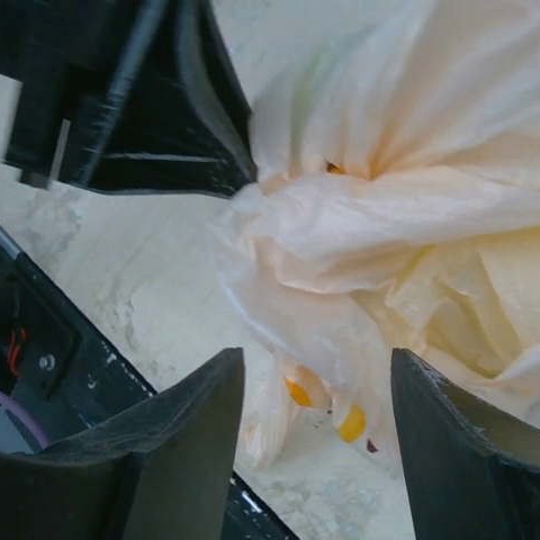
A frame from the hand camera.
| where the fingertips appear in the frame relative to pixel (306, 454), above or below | Above. |
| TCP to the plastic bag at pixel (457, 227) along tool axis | 3.3 cm. |
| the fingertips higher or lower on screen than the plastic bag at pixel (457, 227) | Lower. |
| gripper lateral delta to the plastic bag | 4.4 cm to the right. |
